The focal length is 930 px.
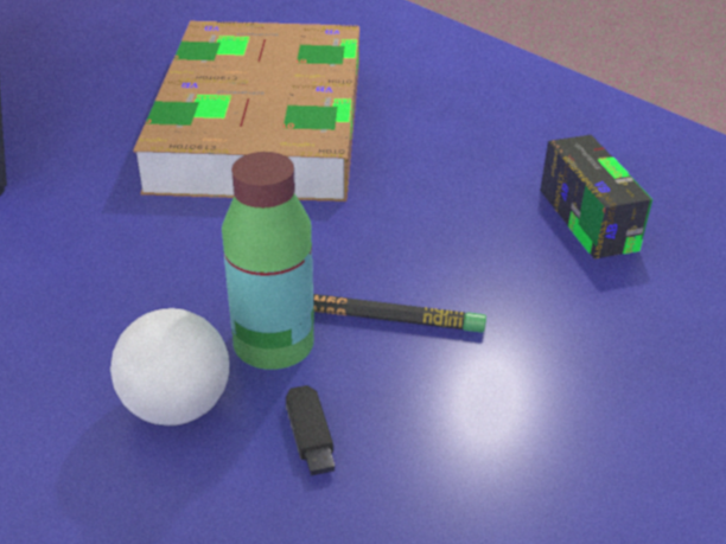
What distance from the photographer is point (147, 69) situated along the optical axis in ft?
2.506

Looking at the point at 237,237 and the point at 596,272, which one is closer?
the point at 237,237

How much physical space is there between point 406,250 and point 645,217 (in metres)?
0.147

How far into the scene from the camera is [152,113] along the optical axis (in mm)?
638

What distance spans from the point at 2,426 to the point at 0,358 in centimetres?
5.0

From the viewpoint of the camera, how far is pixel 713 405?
1.570 ft

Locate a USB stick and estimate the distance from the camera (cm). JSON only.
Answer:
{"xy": [310, 429], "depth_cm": 44.9}

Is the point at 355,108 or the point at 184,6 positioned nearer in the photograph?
the point at 355,108

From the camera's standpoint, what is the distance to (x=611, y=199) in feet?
1.813

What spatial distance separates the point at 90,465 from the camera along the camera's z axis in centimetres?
44.2

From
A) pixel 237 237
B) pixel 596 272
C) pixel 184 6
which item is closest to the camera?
pixel 237 237

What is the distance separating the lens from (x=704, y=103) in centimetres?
250.1

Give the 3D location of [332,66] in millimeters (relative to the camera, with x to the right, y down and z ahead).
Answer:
(-23, -154, 696)

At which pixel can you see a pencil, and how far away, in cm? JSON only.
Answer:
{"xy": [400, 313], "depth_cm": 51.9}

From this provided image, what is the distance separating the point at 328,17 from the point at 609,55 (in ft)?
6.762

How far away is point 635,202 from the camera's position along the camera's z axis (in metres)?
0.552

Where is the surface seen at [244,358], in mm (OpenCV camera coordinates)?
(-63, 46, 496)

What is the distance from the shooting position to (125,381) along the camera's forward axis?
0.432 meters

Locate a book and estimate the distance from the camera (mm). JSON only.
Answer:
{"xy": [254, 108], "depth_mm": 645}

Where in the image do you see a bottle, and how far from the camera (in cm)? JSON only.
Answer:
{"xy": [268, 263], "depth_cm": 44.9}

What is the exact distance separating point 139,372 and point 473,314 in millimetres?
188
